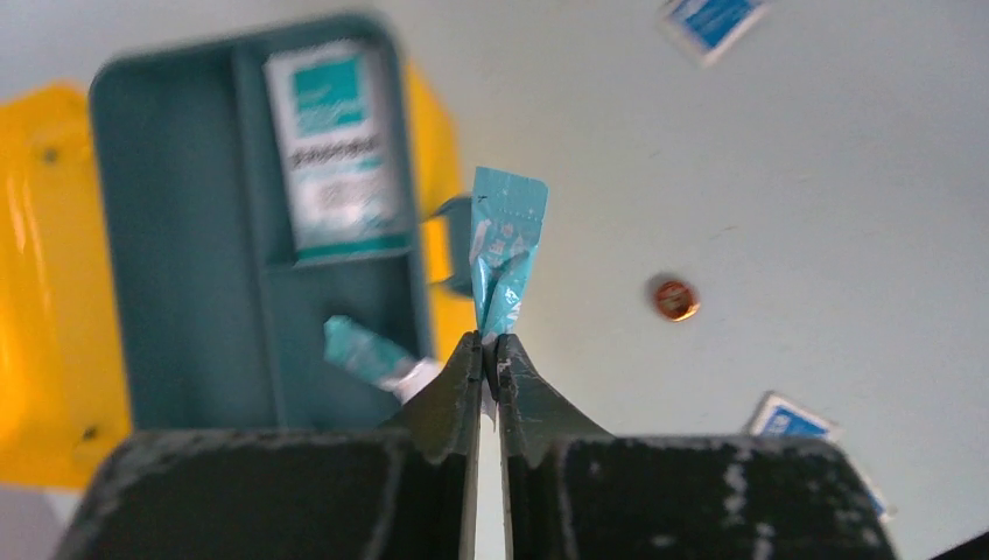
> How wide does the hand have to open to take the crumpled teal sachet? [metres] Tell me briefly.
Just about 0.016 m.
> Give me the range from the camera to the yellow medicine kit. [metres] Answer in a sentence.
Its depth is about 0.306 m.
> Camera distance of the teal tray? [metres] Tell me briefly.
Around 0.258 m.
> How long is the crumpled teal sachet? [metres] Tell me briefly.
0.044 m or so.
